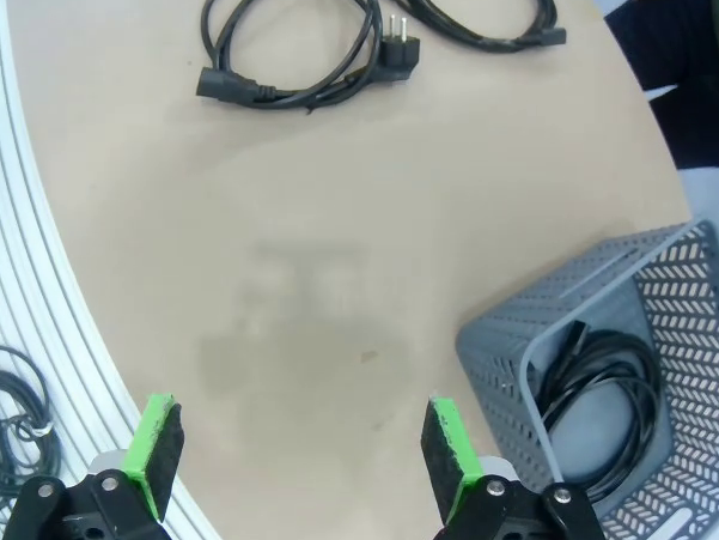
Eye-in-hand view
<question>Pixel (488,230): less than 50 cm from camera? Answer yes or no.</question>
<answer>yes</answer>
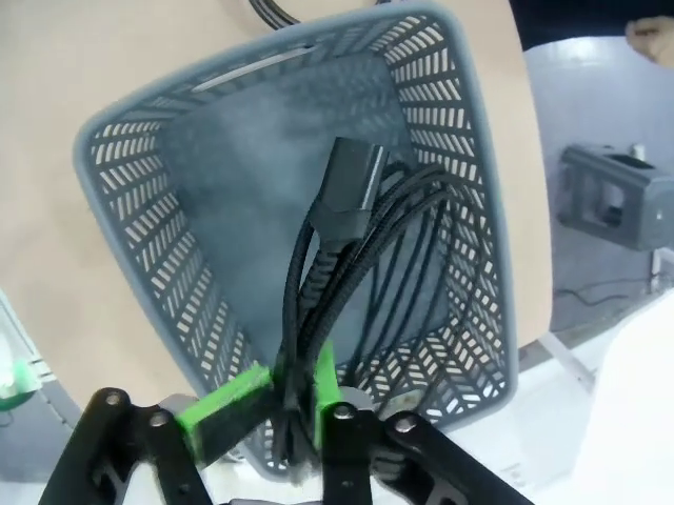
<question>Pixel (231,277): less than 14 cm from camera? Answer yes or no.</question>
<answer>no</answer>
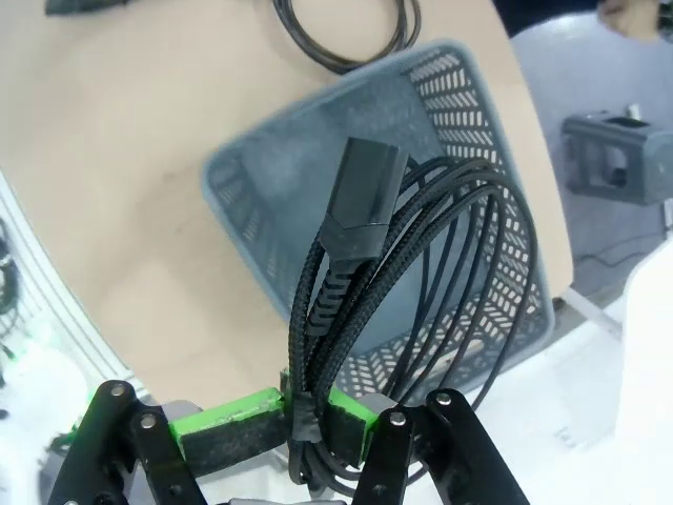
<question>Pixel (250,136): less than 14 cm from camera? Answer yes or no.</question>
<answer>no</answer>
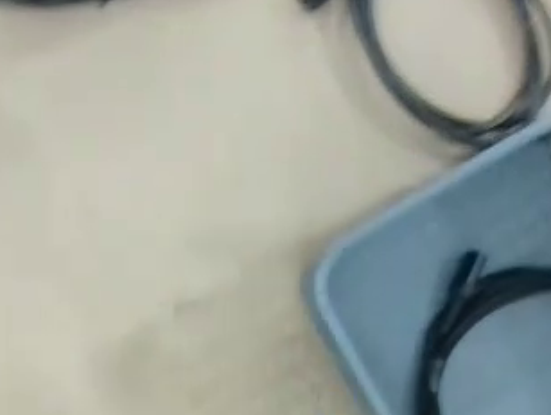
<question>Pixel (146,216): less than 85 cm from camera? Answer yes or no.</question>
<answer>yes</answer>
